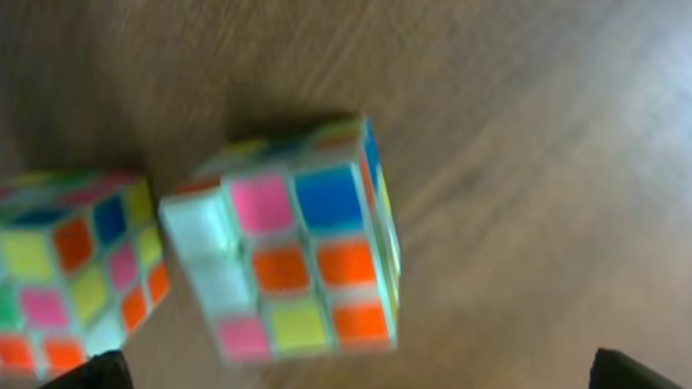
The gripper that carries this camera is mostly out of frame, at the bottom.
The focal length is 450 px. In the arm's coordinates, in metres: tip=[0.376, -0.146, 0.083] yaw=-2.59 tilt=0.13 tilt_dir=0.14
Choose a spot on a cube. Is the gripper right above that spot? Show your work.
Cube: pixel (278, 218)
Spot straight below the gripper: (363, 294)
Offset right in the picture ≈ -0.023 m
Offset up in the picture ≈ 0.022 m
Picture right, in the arm's axes = (cos(yaw), sin(yaw)) = (cos(-2.59), sin(-2.59)) = (-0.852, -0.524)
Picture up, in the arm's axes = (-sin(yaw), cos(yaw)) = (0.524, -0.852)
Move = offset right × picture right + offset up × picture up = -0.023 × (-0.852, -0.524) + 0.022 × (0.524, -0.852) = (0.031, -0.007) m
Target = tip + move = (0.376, -0.146) + (0.031, -0.007) = (0.407, -0.153) m
Length of the move = √(0.031² + (-0.007)²) = 0.032 m
Lined up (within 0.02 m)? 0.032 ≥ 0.02, so no
